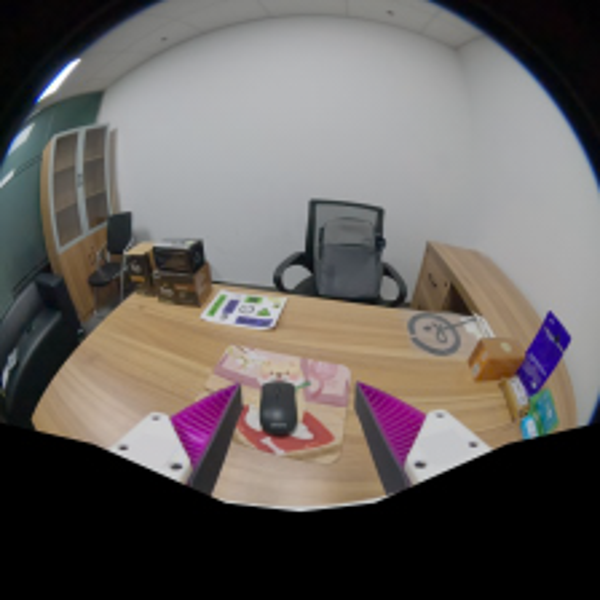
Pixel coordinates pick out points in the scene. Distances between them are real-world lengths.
From pixel (320, 287) to pixel (218, 170) it is 123.4 cm.
The camera depth at pixel (151, 320) is 54.0 cm.
The depth of pixel (218, 170) is 151.2 cm.
The distance between the lens and pixel (320, 287) is 112.9 cm.
